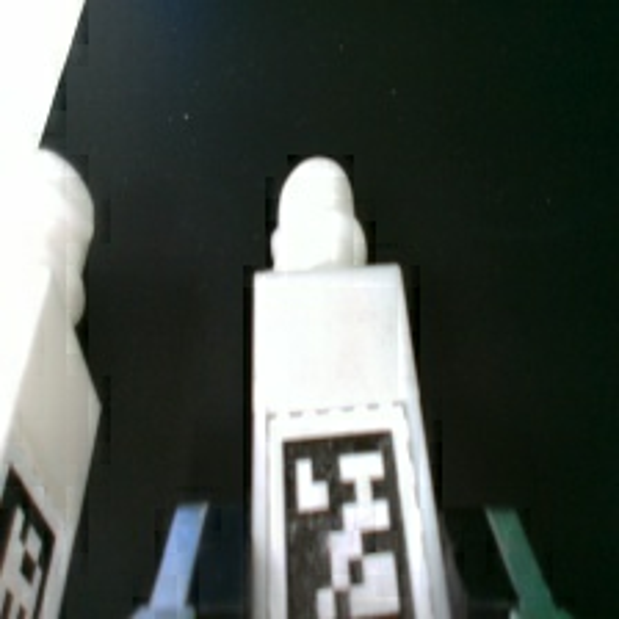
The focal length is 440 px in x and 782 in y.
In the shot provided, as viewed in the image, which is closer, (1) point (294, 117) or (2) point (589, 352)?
(2) point (589, 352)

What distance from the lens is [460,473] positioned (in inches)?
4.10

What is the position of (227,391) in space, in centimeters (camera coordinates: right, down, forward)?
(-2.1, 1.2, 10.9)

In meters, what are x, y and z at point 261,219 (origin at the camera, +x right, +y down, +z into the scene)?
(-0.016, -0.014, 0.131)

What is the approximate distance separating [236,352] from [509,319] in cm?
7.6

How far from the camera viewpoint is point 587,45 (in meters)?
0.18

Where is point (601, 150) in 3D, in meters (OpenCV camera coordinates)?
(0.101, -0.030, 0.153)

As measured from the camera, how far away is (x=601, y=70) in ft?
0.56

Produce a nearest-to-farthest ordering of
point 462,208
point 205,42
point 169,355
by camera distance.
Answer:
1. point 169,355
2. point 462,208
3. point 205,42

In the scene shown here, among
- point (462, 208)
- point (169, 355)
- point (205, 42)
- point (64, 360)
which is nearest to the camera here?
point (64, 360)

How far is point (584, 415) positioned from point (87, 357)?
4.99 inches

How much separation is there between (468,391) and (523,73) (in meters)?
0.09

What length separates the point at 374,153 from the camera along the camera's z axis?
146mm

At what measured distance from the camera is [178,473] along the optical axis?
0.328ft

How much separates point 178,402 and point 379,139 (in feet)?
0.27

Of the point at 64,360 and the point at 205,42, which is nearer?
the point at 64,360

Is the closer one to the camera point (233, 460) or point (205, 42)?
point (233, 460)

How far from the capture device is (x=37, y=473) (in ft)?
0.26

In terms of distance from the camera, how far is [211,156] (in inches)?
5.53

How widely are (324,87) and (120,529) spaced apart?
10.6 cm

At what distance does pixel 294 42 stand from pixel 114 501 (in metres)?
0.11

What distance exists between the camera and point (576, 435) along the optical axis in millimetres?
110

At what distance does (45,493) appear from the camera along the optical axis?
81mm
